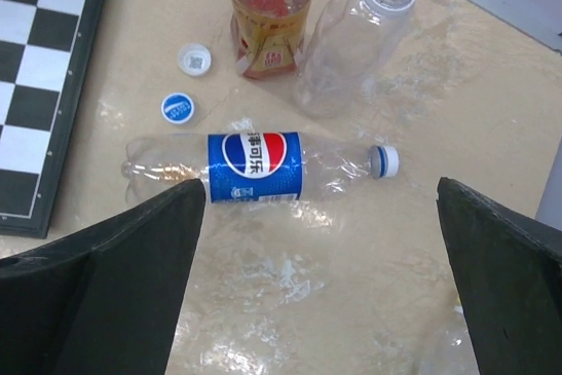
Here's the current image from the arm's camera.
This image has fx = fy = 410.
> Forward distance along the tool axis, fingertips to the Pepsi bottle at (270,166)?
11.5 centimeters.
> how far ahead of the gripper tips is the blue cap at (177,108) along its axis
17.4 centimeters.
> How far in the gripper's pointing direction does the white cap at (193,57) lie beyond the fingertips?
22.2 centimeters.
